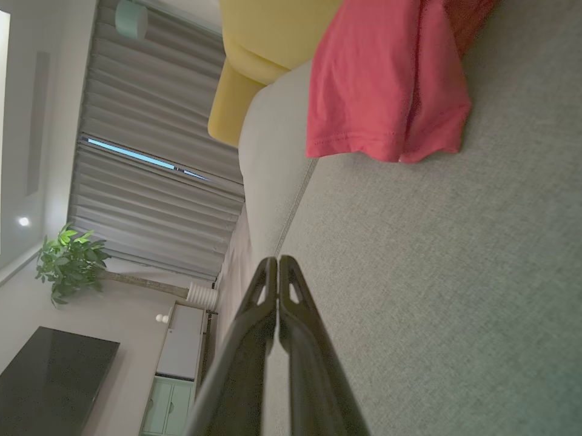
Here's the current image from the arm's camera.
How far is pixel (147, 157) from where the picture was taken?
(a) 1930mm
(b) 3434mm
b
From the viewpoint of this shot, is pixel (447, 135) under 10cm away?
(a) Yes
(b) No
b
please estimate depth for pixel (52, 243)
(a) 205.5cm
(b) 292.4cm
b
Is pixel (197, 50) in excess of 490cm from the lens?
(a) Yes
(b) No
b
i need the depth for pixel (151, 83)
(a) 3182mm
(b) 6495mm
a
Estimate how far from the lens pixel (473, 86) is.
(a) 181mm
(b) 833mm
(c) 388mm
a
